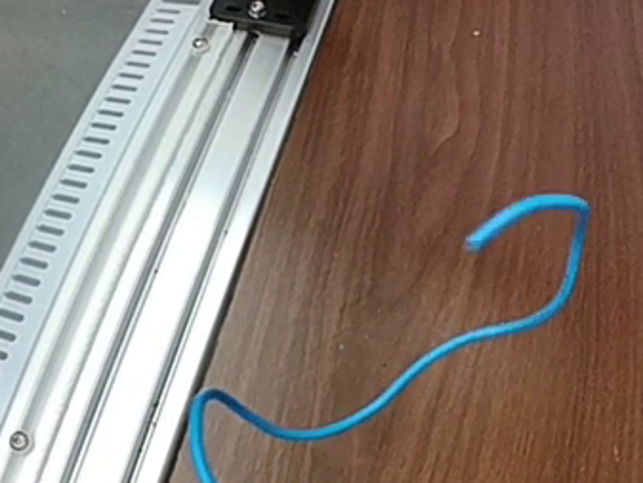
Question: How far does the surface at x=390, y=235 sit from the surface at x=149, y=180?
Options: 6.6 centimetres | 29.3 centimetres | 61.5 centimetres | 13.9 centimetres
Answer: 13.9 centimetres

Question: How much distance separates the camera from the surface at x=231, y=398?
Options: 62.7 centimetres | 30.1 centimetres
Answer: 30.1 centimetres

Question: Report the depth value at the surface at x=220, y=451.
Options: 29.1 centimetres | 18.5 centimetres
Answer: 29.1 centimetres

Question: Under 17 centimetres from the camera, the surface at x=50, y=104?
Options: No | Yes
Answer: No

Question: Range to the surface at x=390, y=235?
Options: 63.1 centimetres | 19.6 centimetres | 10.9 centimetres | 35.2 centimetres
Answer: 35.2 centimetres

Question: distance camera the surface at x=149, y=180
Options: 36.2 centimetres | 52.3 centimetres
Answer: 36.2 centimetres

